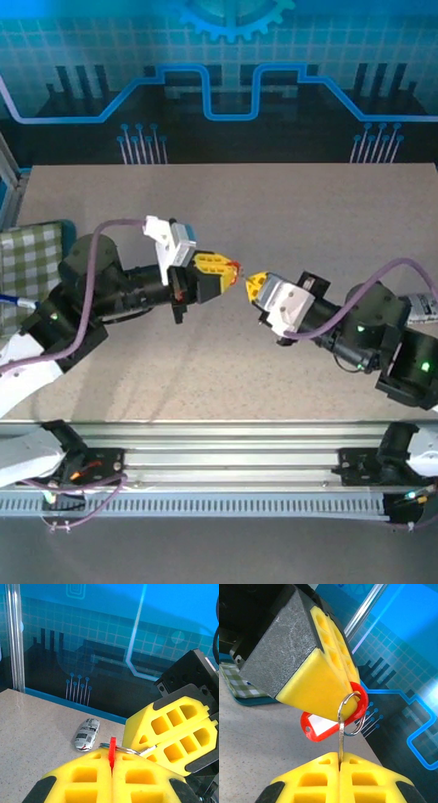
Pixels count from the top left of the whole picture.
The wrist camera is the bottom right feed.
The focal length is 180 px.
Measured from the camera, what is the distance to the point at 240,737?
47.5 cm

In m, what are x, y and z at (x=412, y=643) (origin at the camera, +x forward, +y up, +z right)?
(0.676, 0.192, 0.324)

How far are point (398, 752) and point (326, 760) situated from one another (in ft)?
2.23

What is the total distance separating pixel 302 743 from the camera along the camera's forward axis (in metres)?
0.57

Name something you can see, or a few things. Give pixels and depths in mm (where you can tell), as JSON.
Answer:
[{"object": "red plastic tag", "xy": [326, 727], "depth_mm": 114}, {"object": "keyring", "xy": [352, 716]}, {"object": "keys", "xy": [340, 741], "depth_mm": 86}]

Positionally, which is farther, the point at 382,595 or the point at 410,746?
the point at 382,595

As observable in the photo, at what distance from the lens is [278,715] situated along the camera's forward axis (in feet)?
1.99

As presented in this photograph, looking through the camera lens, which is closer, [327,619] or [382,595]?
[327,619]

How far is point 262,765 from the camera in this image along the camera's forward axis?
452mm

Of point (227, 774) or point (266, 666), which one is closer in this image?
point (266, 666)

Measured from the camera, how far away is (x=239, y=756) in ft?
1.43

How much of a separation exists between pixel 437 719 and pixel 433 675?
0.15m

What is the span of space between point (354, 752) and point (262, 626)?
25.27 inches

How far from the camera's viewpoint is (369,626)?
82.2cm

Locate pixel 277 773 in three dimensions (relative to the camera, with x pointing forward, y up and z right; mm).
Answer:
(457, -204, -131)

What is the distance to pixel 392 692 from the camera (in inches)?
28.24

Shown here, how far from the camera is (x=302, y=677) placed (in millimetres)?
85

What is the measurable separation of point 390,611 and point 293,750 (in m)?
0.67
